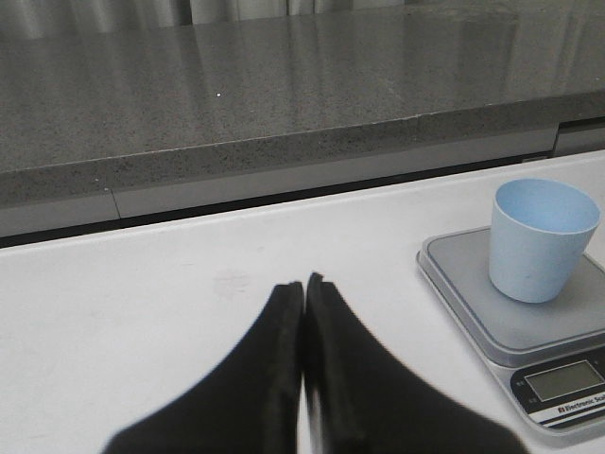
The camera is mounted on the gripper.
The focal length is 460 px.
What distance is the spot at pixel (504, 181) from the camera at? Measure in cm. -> The depth is 61.4 cm.
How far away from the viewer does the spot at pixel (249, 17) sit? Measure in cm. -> It's 104.9 cm away.
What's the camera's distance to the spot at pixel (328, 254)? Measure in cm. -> 50.5 cm.
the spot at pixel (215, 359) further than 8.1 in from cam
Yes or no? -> Yes.
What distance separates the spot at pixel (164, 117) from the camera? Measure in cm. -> The depth is 59.4 cm.
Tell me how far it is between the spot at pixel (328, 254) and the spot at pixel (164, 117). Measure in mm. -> Just about 278 mm.
